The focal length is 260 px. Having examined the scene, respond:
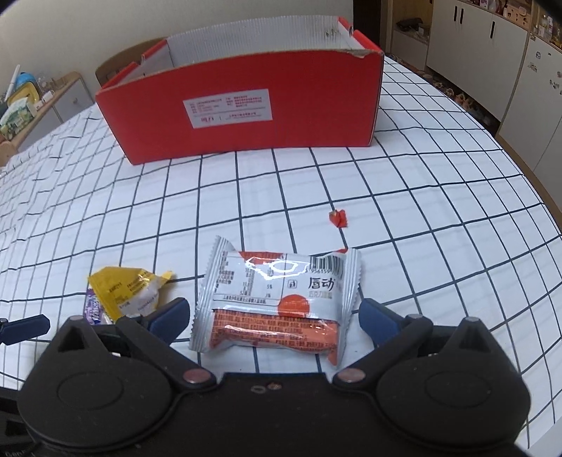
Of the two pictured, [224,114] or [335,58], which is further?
[224,114]

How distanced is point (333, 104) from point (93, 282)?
23.0 centimetres

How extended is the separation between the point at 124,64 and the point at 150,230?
3.502ft

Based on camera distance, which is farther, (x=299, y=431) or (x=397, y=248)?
(x=397, y=248)

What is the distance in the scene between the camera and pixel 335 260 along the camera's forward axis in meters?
0.155

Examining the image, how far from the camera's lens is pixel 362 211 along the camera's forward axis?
0.665ft

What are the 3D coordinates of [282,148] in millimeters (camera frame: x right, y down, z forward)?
(7, -92, 255)

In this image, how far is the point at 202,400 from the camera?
0.157 ft

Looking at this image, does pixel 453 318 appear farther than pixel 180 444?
Yes

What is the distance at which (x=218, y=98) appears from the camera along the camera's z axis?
0.203 m

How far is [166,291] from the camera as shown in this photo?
182 millimetres

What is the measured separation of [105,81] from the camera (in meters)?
0.809

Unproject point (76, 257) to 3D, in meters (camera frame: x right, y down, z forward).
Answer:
(-0.203, 0.018, 0.210)

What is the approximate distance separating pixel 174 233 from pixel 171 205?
1.36 inches

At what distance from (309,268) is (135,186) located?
21.4cm

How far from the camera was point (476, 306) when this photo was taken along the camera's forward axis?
146 millimetres

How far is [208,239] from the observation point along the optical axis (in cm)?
20.4

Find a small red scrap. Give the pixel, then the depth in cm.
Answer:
(337, 218), 19.6 cm
